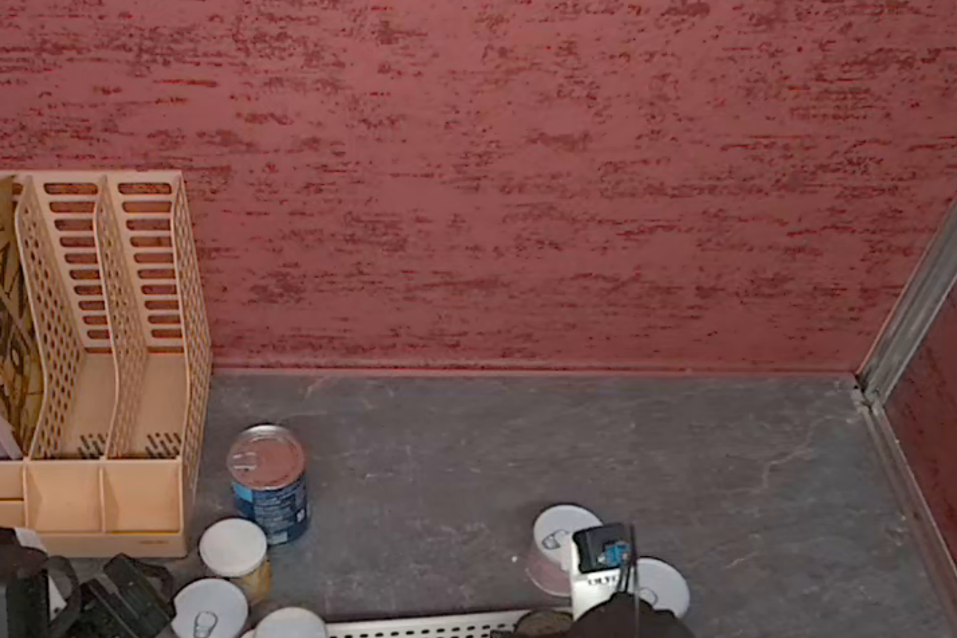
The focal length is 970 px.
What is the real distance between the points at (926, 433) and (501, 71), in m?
0.686
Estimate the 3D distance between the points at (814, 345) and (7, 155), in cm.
98.4
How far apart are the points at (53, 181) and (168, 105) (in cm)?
16.4
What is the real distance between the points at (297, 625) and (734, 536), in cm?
53.7
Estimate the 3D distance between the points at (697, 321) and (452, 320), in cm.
30.3
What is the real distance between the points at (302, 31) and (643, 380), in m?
0.601
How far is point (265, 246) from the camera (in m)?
1.120
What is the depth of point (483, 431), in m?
1.177
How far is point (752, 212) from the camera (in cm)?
108.8
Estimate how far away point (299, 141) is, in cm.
101.5
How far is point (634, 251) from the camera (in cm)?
112.4
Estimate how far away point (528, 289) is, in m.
1.177
